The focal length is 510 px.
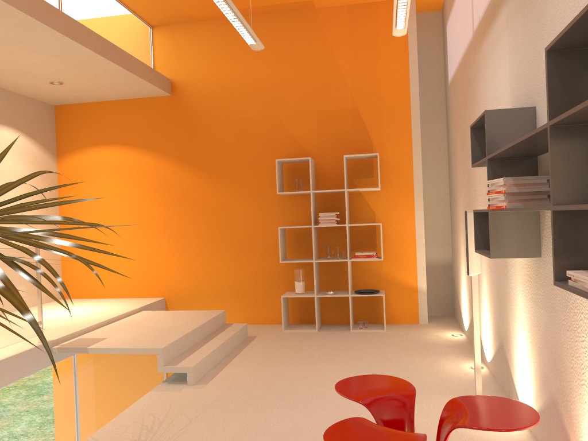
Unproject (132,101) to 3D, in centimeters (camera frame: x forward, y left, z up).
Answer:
(662, 210, 154)

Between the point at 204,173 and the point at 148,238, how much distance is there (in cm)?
112

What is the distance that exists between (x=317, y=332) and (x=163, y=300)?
210 cm

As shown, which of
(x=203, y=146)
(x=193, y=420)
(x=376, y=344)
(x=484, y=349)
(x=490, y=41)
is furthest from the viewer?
(x=203, y=146)

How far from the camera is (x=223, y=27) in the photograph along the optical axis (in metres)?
6.40

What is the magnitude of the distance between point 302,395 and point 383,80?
12.7 feet

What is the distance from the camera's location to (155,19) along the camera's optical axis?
6.34 metres

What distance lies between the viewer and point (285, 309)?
6.06 metres

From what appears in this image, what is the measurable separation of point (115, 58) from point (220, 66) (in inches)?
61.1

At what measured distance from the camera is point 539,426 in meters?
2.82

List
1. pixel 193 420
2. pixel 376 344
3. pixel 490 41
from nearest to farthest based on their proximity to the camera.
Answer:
pixel 193 420
pixel 490 41
pixel 376 344

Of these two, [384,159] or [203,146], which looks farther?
[203,146]

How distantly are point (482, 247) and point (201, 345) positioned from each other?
278 cm

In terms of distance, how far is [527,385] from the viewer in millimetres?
3020

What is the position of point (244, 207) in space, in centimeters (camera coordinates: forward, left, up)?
(638, 61, 16)

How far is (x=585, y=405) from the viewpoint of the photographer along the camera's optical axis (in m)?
2.13

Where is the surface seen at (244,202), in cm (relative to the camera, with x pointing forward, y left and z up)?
(638, 62, 22)

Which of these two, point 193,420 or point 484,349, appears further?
point 484,349

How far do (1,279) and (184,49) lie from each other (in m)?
5.25

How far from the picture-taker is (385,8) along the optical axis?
6047 millimetres

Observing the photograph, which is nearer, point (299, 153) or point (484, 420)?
point (484, 420)

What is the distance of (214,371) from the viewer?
4464 millimetres

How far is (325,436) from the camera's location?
6.57 feet
